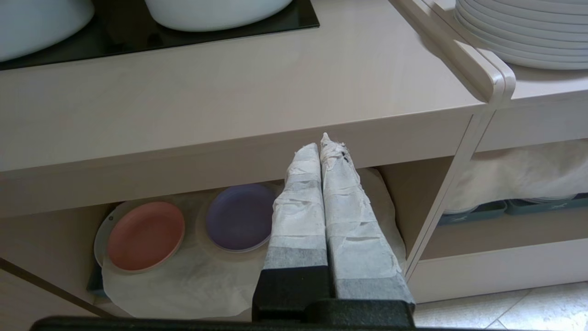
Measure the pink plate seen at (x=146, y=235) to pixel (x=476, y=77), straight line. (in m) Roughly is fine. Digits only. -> 0.77
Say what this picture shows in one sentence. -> A gripper with fingers wrapped in white tape is held in front of a pale counter with dishes on top and colored plates on a shelf below.
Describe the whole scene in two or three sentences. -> A pale wooden counter holds white containers on a dark surface at the left and a stack of white plates at the right. On the cloth-lined shelf below are a pink plate and a purple plate. The gripper's two tape-wrapped fingers reach in from the bottom of the view.
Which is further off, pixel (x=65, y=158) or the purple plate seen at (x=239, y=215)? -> purple plate seen at (x=239, y=215)
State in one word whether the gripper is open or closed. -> Closed
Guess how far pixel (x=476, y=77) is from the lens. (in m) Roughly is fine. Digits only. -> 0.36
